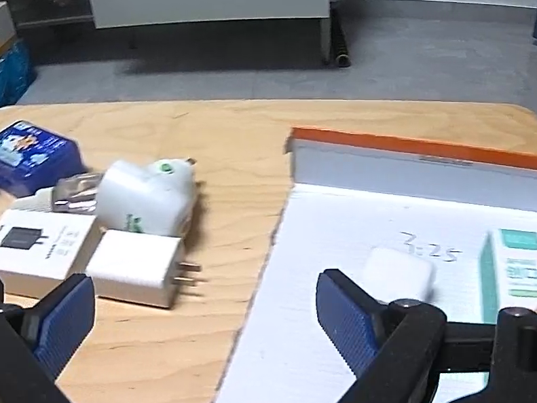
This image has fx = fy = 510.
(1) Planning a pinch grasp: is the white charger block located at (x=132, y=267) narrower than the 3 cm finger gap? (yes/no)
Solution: No
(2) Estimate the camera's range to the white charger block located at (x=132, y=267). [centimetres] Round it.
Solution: About 29 cm.
